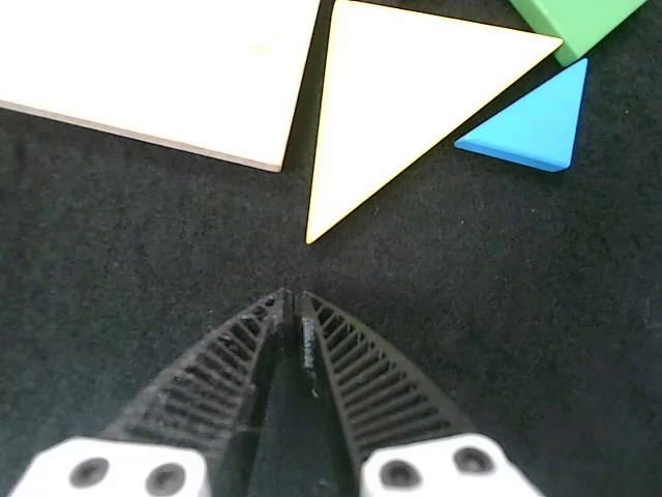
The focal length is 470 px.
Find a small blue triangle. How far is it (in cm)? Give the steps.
Location: (532, 134)
Endpoints: (519, 100), (564, 169)
Size in pixels = √((564 − 519)² + (169 − 100)²) = 82 px
Actual size ≈ 2.4 cm
Distance = focal length × actual size ÷ size in pixels = 470 × 2.4 ÷ 82 = 13.8 cm
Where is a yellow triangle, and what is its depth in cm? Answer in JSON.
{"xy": [410, 75], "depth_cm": 13.6}
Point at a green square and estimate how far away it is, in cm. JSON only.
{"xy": [577, 21], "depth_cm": 13.7}
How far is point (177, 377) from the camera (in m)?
0.093
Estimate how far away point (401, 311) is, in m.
0.138
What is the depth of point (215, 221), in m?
0.135
